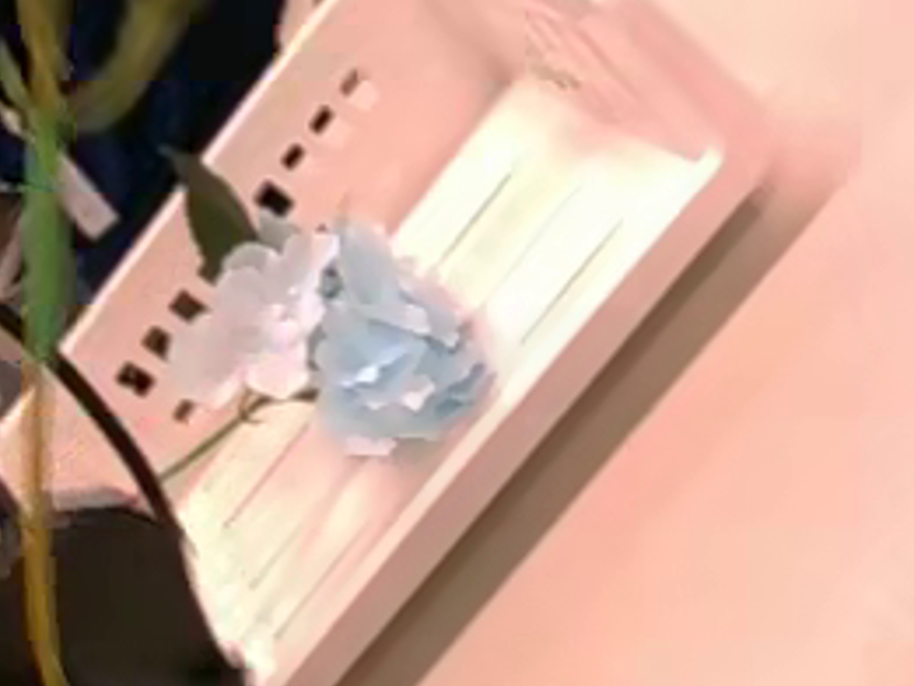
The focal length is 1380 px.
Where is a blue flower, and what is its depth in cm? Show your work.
Location: (383, 358)
Opposite edges: (326, 303), (450, 427)
Apparent span = sqrt((450 - 326)^2 + (427 - 303)^2) = 175 px
Real span: about 7.6 cm
Distance = focal length * real span / apparent span = 1380 * 7.6 / 175 = 59.9 cm
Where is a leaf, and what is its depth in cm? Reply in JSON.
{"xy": [218, 218], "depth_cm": 65.0}
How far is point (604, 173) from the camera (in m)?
0.63
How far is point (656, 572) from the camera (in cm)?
49.3
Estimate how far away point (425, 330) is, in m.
0.60
